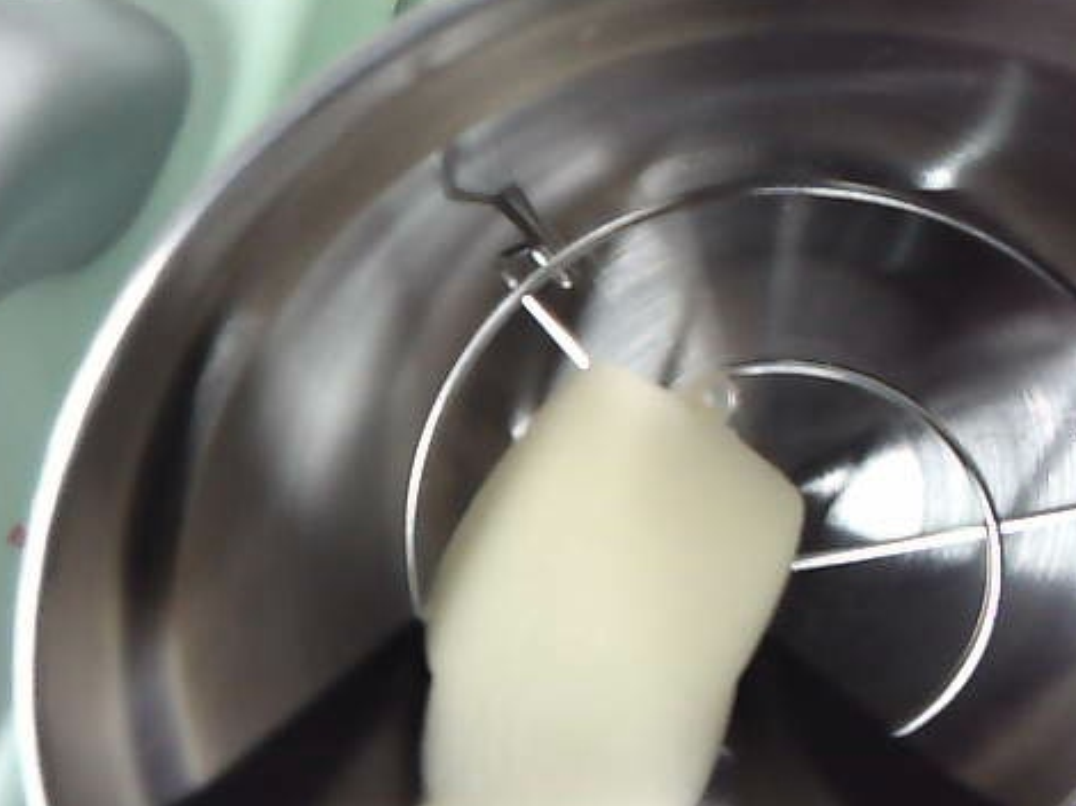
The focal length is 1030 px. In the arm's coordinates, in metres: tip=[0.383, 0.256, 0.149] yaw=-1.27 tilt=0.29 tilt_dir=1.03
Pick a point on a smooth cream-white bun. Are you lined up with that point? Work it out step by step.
Smooth cream-white bun: at (603, 637)
Going straight down, the gripper lands at: (583, 652)
Gap right in the picture ≈ 0.005 m
Gap up in the picture ≈ 0.009 m
Picture right, in the arm's axes = (cos(yaw), sin(yaw)) = (cos(-1.27), sin(-1.27)) = (0.296, -0.955)
Picture up, in the arm's axes = (-sin(yaw), cos(yaw)) = (0.955, 0.296)
Move = gap right × picture right + gap up × picture up = 0.005 × (0.296, -0.955) + 0.009 × (0.955, 0.296) = (0.010, -0.002) m
New position = tip + move = (0.383, 0.256) + (0.010, -0.002) = (0.393, 0.254) m
Length of the move = √(0.010² + (-0.002)²) = 0.010 m
Lined up (within 0.02 m)? 0.010 < 0.02, so yes
